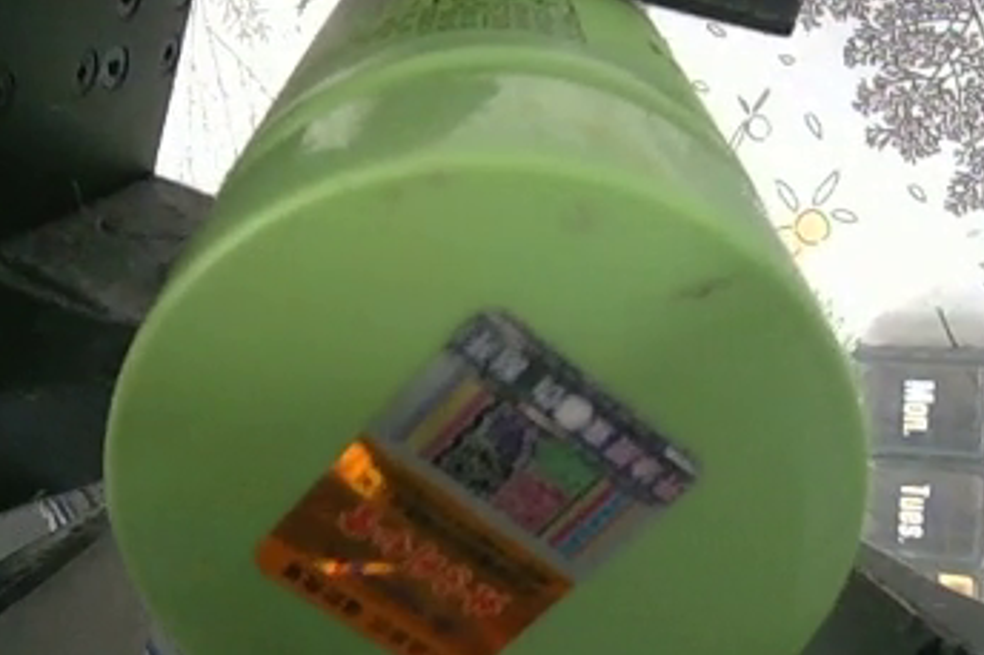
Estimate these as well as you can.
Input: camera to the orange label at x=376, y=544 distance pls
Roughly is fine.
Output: Close to 7 centimeters.
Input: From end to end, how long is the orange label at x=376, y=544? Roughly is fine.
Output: That's around 2 centimeters.
